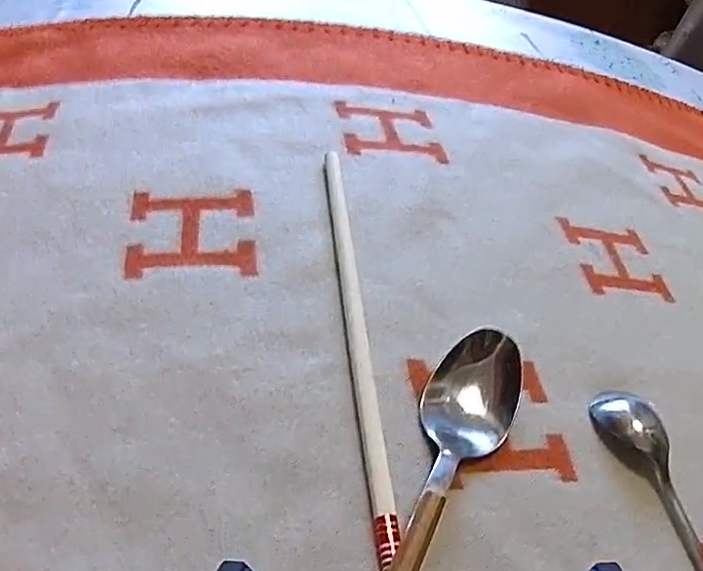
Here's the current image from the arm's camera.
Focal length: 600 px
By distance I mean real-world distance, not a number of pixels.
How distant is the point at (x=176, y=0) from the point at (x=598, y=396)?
It comes to 33.8 centimetres.
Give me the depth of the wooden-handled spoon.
It's 14.2 centimetres away.
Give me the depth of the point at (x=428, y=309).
I'd estimate 20.1 centimetres.
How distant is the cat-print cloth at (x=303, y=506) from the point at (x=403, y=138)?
I can't spot any cat-print cloth.
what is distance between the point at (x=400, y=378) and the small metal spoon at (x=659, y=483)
Around 9.3 centimetres, point to point.
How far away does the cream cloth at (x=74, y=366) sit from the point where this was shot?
Roughly 16.3 centimetres from the viewpoint.
